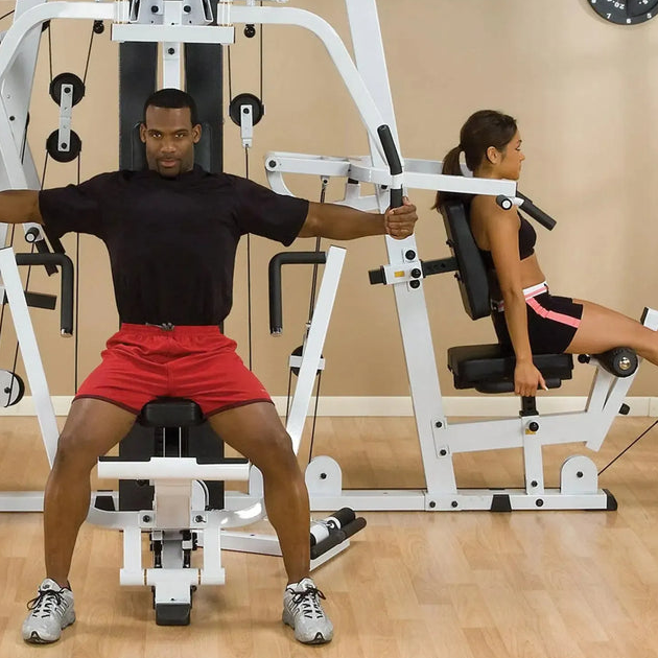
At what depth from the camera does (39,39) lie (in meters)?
3.62

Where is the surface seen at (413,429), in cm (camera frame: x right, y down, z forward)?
(28, 34, 477)

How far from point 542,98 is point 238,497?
5.83 feet

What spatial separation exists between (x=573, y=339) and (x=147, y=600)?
139 centimetres

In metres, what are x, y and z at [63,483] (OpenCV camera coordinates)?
(-0.58, 0.33, 3.06)

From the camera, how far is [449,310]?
4.88 meters

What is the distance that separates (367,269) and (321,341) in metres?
1.41

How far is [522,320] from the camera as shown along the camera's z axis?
380 centimetres

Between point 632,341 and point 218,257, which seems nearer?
point 218,257

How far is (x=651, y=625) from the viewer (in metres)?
3.18

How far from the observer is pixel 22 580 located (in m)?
3.39

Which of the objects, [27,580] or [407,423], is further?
[407,423]

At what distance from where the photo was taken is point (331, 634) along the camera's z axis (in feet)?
10.0

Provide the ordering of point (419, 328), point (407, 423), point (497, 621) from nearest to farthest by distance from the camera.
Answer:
point (497, 621) → point (419, 328) → point (407, 423)

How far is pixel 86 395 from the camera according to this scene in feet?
10.3

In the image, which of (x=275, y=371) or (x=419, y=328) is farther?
(x=275, y=371)

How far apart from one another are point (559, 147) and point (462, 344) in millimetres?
749

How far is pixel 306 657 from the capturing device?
298 centimetres

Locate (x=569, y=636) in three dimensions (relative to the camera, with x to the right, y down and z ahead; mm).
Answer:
(517, 661, 3105)

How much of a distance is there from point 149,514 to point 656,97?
7.74 feet

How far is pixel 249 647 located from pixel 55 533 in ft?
1.59

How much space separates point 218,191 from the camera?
320 centimetres

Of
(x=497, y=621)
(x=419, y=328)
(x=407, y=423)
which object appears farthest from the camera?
(x=407, y=423)
